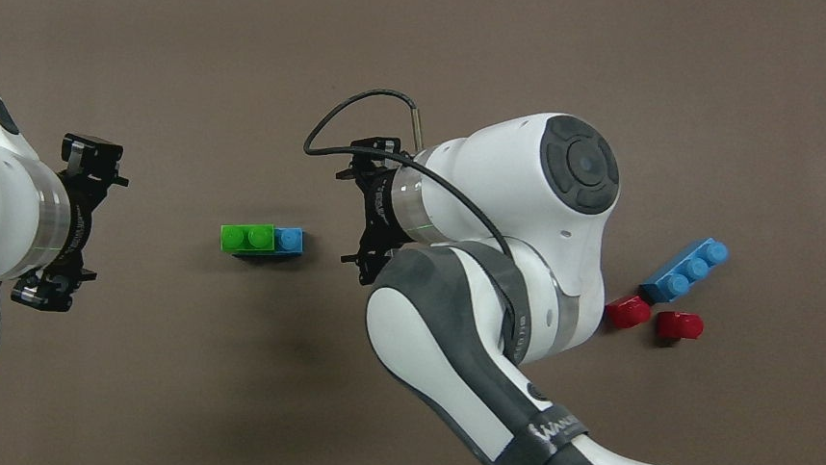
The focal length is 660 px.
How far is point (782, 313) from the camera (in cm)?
84.4
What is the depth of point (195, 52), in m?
0.887
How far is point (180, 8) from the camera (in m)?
0.892
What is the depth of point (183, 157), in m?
0.874
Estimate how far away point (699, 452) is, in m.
0.824
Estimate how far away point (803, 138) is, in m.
0.872
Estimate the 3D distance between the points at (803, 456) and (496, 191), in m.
0.674
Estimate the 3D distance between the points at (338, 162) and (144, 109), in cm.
26.8
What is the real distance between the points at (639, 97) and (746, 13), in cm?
18.6
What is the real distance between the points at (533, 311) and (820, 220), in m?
0.650
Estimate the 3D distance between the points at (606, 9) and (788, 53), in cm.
25.2
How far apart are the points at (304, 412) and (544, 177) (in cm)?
51.7
